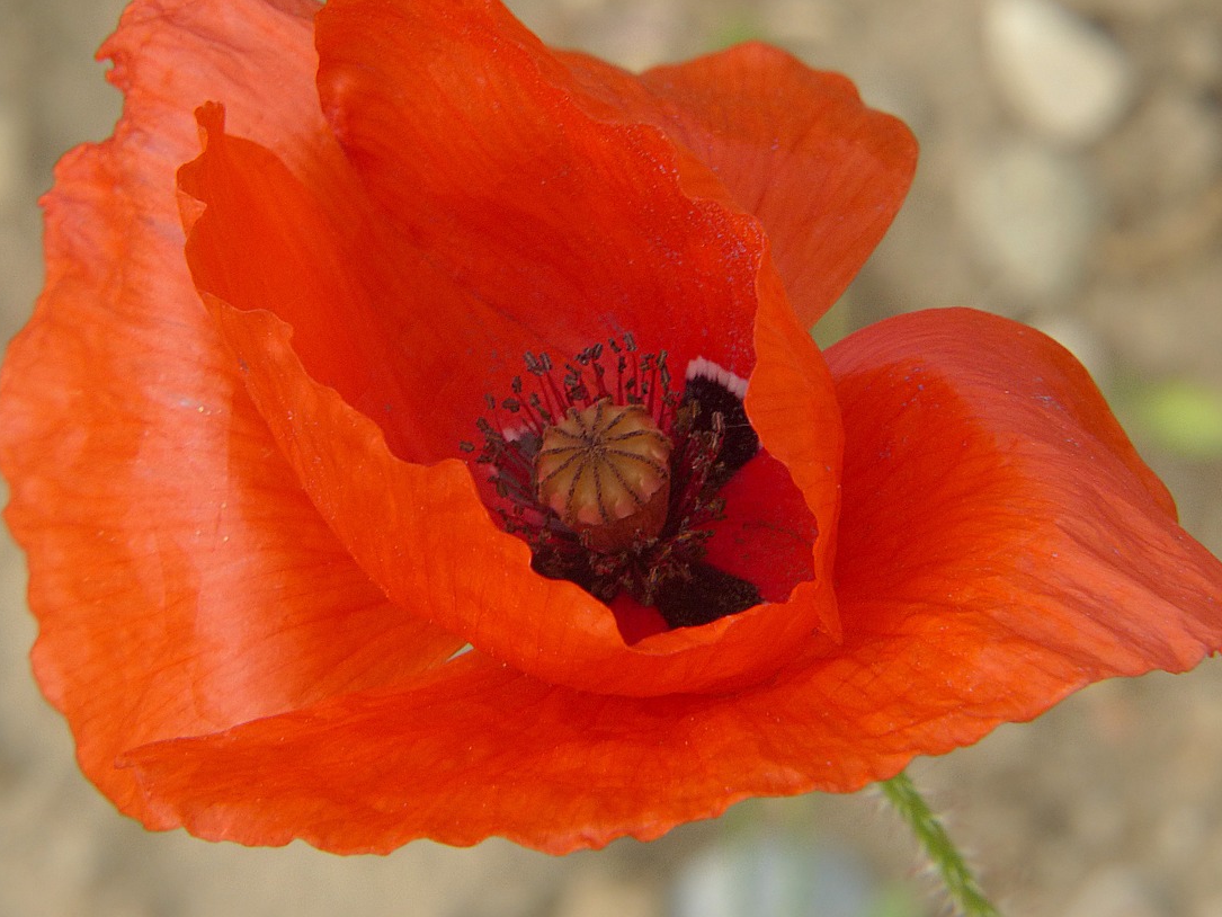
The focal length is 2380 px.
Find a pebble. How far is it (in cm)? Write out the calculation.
Location: (1029, 221)
Edge pixels: (1011, 143), (1051, 302)
Span in pixels = √((1051 - 1011)² + (302 - 143)²) = 164 px
Real span ≈ 1.6 cm
Depth = focal length · real span / span in pixels = 2380 · 1.6 / 164 = 23.2 cm
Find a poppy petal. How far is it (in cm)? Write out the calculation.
Location: (916, 665)
Edge pixels: (189, 829), (1167, 500)
Span in pixels = √((1167 - 189)² + (829 - 500)²) = 1032 px
Real span ≈ 5.0 cm
Depth = focal length · real span / span in pixels = 2380 · 5.0 / 1032 = 11.5 cm
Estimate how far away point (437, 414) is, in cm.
14.2
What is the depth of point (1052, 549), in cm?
11.5
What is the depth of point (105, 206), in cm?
13.6
